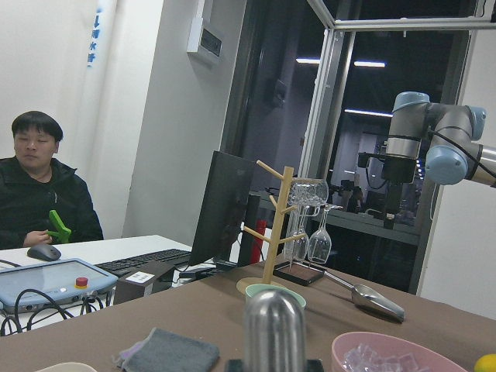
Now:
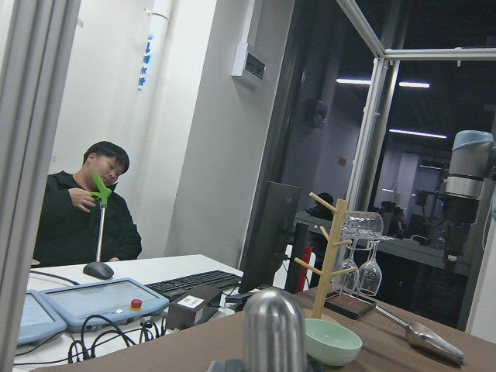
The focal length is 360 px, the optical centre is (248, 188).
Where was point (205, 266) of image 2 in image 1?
[161, 245]
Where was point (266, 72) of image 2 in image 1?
[224, 49]
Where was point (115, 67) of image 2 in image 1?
[62, 42]
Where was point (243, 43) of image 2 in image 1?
[198, 17]
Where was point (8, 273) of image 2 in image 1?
out of view
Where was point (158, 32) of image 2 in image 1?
[107, 5]
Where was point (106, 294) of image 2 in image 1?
[50, 274]
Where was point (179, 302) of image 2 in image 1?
[127, 278]
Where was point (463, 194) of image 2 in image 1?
[401, 155]
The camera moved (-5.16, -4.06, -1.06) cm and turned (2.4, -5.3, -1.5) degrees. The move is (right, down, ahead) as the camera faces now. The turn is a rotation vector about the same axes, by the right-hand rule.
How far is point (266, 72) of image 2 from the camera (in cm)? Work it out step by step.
Same point in image 1: (224, 49)
Lens distortion: small
With the camera's turn undone = (224, 49) rotated by (-2.4, 5.3, 1.5) degrees = (261, 66)
Shift in y = 66 - 72 = -6 px, too small to triangulate
Depth ≈ 303.8 cm
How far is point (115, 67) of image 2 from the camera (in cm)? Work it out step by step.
Same point in image 1: (62, 42)
Lens distortion: small
With the camera's turn undone = (62, 42) rotated by (-2.4, 5.3, 1.5) degrees = (108, 61)
Shift in x = 108 - 115 = -7 px, too small to triangulate
Depth ≈ 248.8 cm
